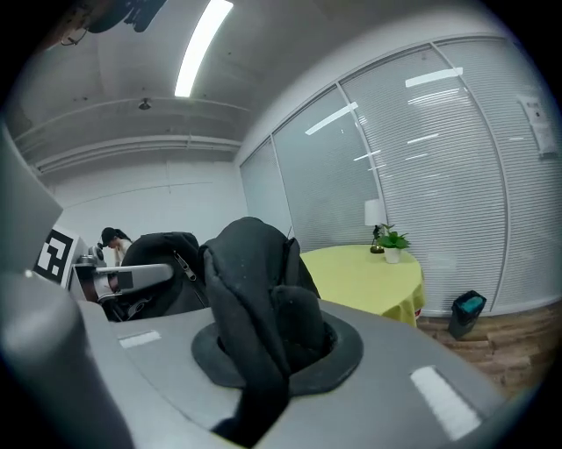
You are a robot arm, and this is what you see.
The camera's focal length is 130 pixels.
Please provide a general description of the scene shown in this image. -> The image presents a wide-angle view of an indoor room, with dark fabric items resting on a grey surface in the foreground. Behind them are a round table with a yellow-green cloth and a row of glazed panels with blinds. A person wearing a dark cap is partly visible in the background on the left.
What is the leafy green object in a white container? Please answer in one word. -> Plant
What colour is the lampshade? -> White
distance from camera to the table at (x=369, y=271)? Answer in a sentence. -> The depth is 65 cm.
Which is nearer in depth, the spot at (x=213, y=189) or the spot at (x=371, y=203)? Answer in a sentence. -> That would be the spot at (x=371, y=203).
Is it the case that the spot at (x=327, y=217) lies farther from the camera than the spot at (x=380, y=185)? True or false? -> True.
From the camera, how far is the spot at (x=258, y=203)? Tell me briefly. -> 234 cm or so.
